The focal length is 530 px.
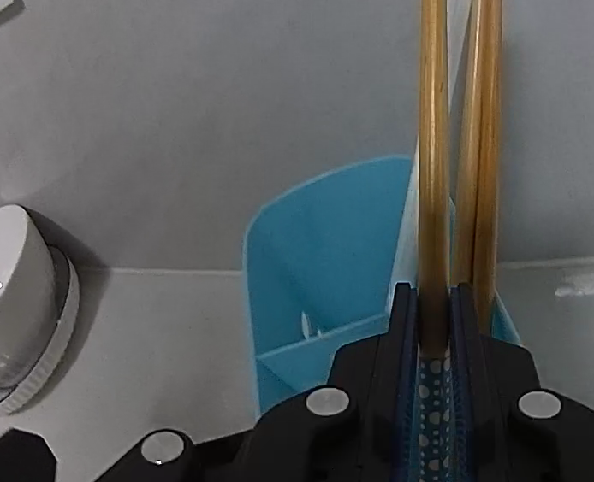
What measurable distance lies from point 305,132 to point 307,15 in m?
0.067

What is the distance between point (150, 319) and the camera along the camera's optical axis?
40.6cm

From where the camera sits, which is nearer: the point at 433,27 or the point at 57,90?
the point at 433,27

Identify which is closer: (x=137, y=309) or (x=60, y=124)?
(x=60, y=124)

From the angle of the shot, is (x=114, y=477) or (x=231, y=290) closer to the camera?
(x=114, y=477)

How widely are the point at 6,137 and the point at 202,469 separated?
14.89 inches

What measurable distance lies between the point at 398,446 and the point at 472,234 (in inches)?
3.24

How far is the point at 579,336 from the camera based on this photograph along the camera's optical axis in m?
0.250

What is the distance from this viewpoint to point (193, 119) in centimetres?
28.5

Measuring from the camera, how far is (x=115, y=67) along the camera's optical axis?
0.273 metres

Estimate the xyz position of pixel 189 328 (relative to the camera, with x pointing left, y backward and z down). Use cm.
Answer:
(8.1, -38.2, 6.5)

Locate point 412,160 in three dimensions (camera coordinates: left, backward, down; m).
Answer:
(-0.043, -0.192, -0.030)

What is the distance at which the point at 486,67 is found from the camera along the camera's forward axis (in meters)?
0.137

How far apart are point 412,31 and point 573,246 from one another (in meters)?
0.159

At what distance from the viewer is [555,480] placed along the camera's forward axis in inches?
2.38

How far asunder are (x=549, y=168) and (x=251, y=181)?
0.552ft

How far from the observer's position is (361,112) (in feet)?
0.800

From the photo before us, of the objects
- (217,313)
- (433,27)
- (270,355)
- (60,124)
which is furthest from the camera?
(217,313)

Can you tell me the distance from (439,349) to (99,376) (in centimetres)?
34.4

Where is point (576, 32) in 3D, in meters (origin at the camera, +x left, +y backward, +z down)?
(-0.108, -0.175, -0.083)

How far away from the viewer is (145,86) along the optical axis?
0.277 m

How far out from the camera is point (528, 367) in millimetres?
88

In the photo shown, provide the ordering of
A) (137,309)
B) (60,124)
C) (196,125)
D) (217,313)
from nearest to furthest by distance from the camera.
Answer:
(196,125) → (60,124) → (217,313) → (137,309)
